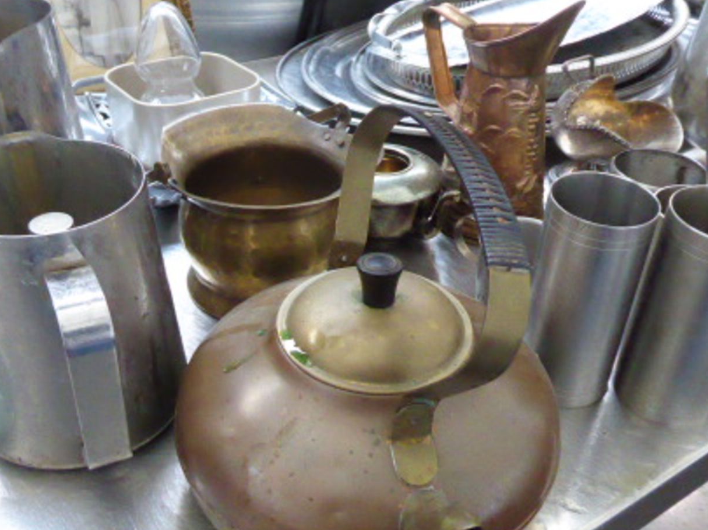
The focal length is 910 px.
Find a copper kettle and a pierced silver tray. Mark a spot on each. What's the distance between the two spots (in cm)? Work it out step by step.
Copper kettle: pixel (374, 404), depth ~ 41.1 cm
Pierced silver tray: pixel (369, 96), depth ~ 78.8 cm
Gap across the image ~ 20.2 cm
Depth gap = 78.8 - 41.1 = 37.7 cm
Straight-line distance = sqrt(gap across the image**2 + depth gap**2) = sqrt(20.2**2 + 37.7**2) = 42.8 cm
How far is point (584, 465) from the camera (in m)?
0.518
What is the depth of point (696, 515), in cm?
100.0
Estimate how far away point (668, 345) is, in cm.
52.0
